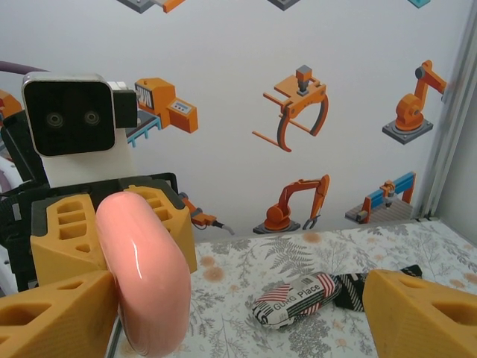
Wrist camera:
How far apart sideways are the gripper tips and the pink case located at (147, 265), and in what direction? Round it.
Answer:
1 in to the left
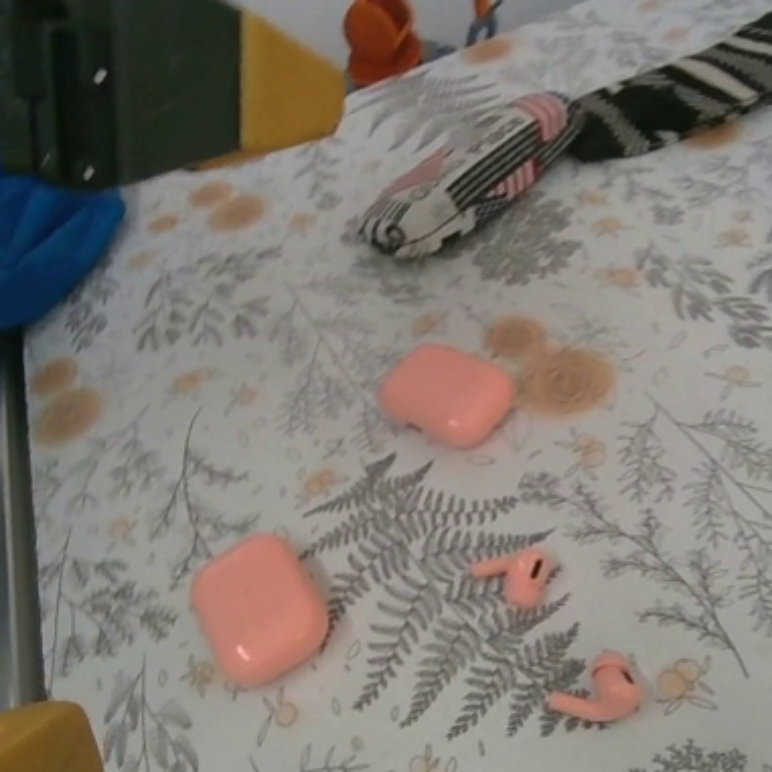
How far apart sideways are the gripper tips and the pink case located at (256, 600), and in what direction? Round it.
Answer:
4 in to the left
